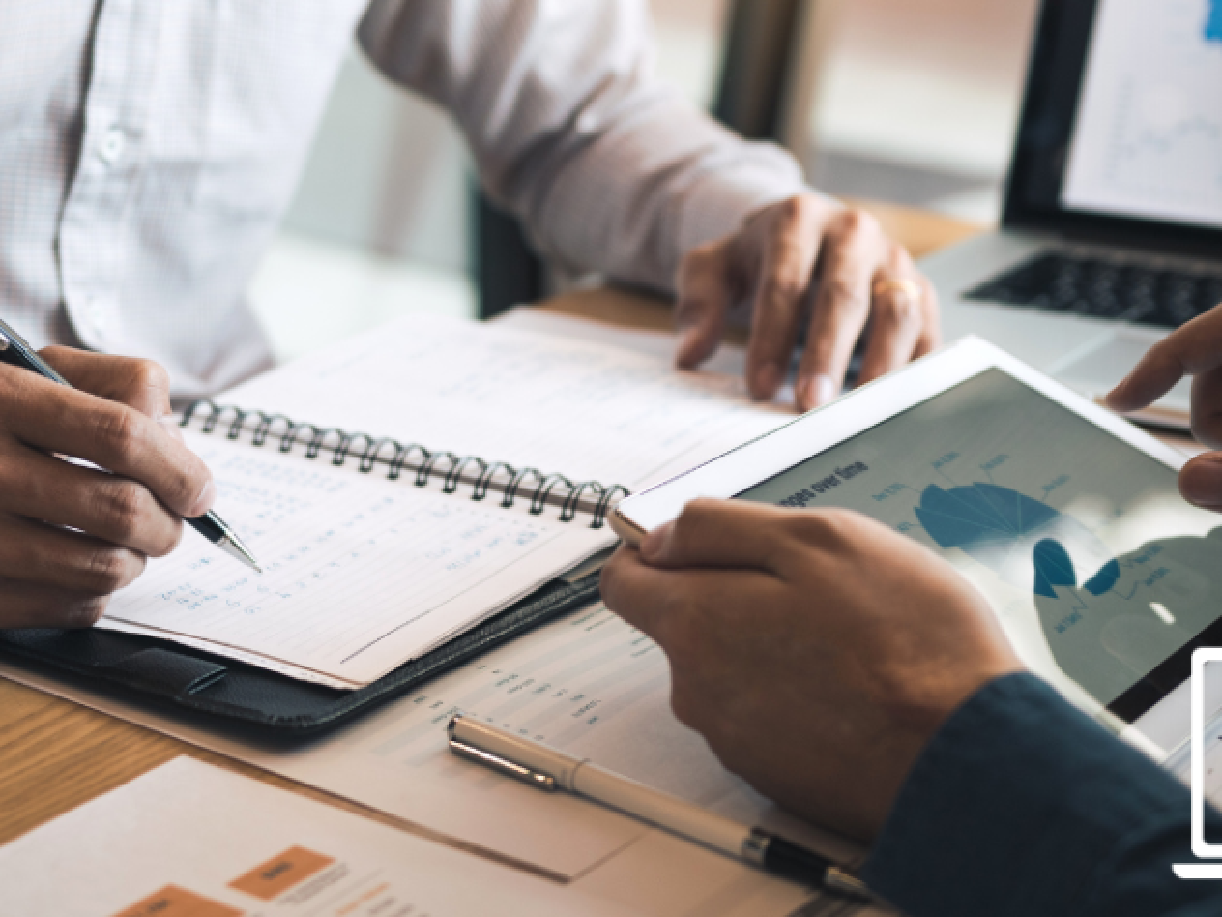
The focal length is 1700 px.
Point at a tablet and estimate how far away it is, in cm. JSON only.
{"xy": [1035, 523], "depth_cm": 41.9}
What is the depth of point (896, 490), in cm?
41.6
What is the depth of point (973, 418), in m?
0.449
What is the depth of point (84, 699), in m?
0.404
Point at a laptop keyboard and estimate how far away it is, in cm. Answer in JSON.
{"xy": [1209, 293], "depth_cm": 69.8}
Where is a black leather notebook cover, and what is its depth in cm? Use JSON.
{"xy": [225, 676], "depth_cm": 40.4}
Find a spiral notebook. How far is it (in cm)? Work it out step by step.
Pixel: (420, 490)
Edge pixels: (105, 620), (729, 378)
Span in the image = sqrt((729 - 105)**2 + (620 - 378)**2) = 669 px
Physical span ~ 19.9 cm
Depth = focal length * physical span / span in the image = 1700 * 19.9 / 669 = 50.6 cm
